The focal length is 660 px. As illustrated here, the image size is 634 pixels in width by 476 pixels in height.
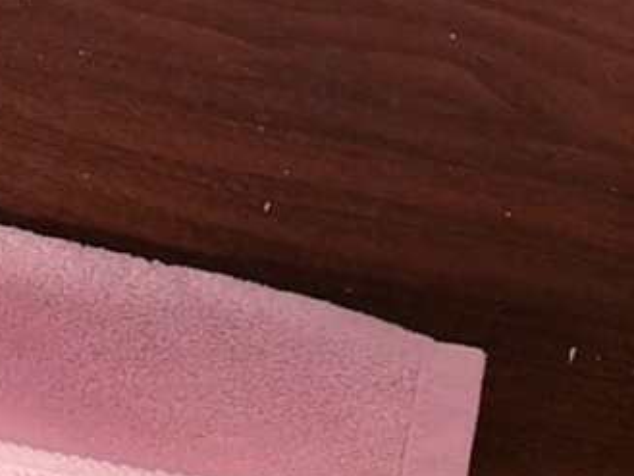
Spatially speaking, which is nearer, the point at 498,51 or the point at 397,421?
the point at 397,421

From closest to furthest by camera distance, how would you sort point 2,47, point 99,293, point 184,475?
point 184,475 < point 99,293 < point 2,47

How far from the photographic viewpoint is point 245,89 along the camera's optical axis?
0.225 metres

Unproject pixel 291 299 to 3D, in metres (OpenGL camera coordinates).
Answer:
(-0.007, -0.017, -0.186)

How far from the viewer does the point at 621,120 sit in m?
0.210

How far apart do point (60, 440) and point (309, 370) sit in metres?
0.074

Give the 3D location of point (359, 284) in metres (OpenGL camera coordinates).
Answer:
(0.013, -0.014, -0.201)

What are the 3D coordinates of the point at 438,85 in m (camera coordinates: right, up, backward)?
(0.042, 0.053, -0.219)

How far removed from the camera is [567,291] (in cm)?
19.4

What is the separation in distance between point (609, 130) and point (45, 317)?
196mm

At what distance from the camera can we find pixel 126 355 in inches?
7.13

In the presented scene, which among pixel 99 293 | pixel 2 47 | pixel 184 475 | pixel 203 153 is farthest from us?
pixel 2 47

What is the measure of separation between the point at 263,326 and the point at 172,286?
0.097 ft

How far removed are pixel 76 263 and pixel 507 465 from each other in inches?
5.64

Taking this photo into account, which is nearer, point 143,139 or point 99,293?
point 99,293

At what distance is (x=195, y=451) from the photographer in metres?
0.168

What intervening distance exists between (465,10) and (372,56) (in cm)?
4.1

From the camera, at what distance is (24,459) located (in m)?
0.167

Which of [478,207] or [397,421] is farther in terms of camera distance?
[478,207]

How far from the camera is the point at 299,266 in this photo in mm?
204

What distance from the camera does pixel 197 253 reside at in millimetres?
208

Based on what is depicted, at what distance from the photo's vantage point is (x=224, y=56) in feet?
0.752

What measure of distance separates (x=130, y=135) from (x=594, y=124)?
16.3cm
